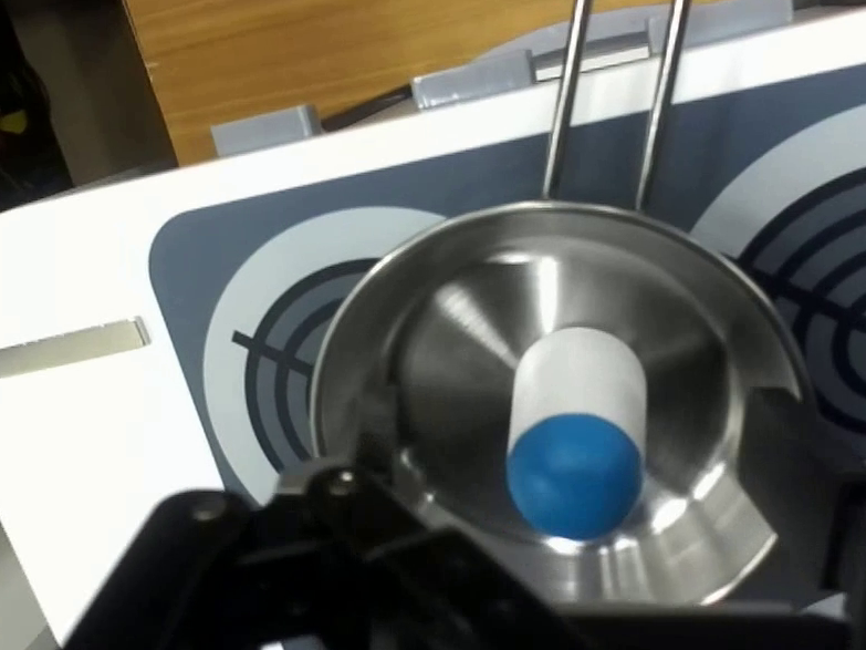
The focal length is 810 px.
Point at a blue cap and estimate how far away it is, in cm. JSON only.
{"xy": [576, 461], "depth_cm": 17.2}
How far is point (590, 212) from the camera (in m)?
0.171
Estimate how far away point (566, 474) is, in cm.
17.2
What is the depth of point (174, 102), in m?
0.747
